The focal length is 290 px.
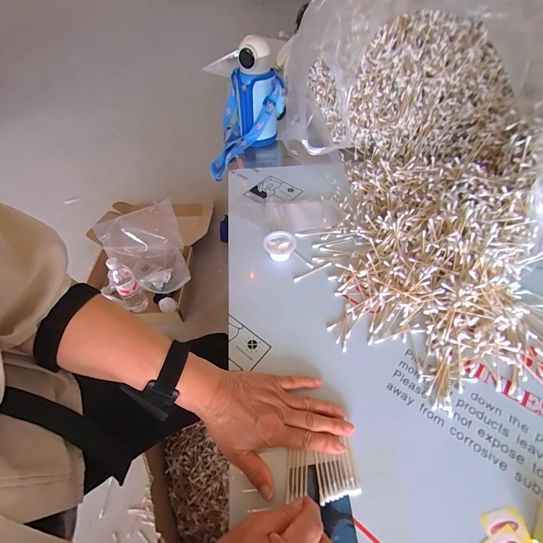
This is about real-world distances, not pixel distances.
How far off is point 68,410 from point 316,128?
0.724 metres

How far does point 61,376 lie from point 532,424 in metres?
0.532

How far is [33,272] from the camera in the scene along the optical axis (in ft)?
0.774

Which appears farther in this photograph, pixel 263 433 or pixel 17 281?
pixel 263 433

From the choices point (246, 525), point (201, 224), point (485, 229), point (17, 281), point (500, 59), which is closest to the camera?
point (17, 281)

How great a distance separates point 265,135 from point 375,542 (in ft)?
2.489

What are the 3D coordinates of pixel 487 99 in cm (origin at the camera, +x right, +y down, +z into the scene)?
(42.0, -33.3, 56.5)

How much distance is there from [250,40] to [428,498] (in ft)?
2.645

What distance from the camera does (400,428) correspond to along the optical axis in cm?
34.8

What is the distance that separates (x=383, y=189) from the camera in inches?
22.57

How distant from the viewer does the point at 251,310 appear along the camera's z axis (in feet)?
1.469

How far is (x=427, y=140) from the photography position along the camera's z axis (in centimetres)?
60.7

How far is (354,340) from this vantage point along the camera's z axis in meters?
0.412

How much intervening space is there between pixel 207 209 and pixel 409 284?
0.998m

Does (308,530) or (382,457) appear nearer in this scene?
(308,530)

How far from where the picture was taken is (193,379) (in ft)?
1.052

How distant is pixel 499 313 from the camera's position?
1.280 ft

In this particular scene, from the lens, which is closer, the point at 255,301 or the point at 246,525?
the point at 246,525

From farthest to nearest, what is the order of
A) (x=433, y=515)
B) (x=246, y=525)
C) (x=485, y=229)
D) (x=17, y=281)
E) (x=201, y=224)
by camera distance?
(x=201, y=224) → (x=485, y=229) → (x=433, y=515) → (x=246, y=525) → (x=17, y=281)

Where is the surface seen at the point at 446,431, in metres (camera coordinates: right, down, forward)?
(0.205, 0.188, 0.342)

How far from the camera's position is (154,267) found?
3.327ft

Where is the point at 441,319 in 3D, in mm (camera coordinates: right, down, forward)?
(240, 68, 410)

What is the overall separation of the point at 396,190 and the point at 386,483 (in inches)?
18.50
